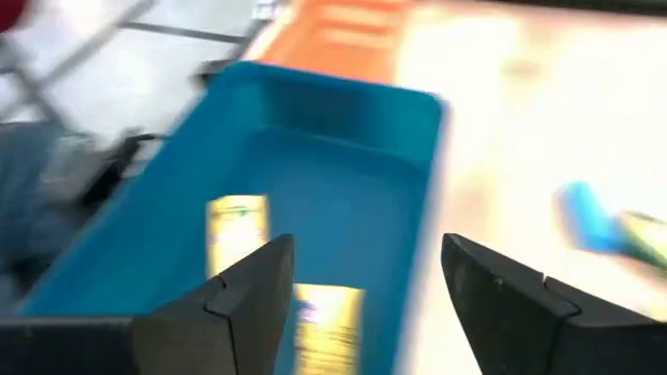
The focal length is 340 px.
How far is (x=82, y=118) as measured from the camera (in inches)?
57.36

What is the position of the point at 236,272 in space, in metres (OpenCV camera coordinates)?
(-0.022, 0.019, 0.076)

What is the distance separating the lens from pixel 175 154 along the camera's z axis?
238mm

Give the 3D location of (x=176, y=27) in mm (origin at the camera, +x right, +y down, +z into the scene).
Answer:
(-893, -914, 1886)

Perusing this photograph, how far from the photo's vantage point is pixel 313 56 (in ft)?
1.260

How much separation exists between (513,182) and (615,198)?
3.12 inches

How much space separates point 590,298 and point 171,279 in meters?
0.249

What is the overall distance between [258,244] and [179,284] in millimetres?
66

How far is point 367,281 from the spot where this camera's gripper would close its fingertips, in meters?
0.136

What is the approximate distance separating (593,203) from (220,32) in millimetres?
1990

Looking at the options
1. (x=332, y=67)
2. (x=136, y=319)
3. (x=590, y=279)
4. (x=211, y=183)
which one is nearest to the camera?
(x=136, y=319)

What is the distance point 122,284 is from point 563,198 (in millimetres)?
332

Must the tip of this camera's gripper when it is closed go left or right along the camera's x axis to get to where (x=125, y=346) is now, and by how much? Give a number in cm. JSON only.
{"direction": "left", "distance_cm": 3.3}

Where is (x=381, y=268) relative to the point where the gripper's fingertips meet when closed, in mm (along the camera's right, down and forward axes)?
(23, 38, 133)

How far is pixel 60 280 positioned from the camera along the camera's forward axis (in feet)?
0.580

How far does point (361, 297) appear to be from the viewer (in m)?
0.230

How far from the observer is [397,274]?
23.9 cm

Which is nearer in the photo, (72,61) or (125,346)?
(125,346)

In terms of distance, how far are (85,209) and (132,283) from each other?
0.062m

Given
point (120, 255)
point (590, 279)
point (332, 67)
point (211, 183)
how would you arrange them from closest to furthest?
1. point (120, 255)
2. point (590, 279)
3. point (211, 183)
4. point (332, 67)

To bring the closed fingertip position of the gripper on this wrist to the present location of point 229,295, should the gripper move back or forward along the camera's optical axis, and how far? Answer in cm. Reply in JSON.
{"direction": "back", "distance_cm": 4.4}

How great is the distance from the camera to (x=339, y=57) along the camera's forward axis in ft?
1.272

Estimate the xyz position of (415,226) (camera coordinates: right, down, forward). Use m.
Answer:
(0.061, 0.028, 0.258)

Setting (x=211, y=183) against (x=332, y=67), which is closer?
(x=211, y=183)

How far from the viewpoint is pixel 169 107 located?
58.75 inches

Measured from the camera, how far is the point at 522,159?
0.295m

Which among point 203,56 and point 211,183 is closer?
point 211,183
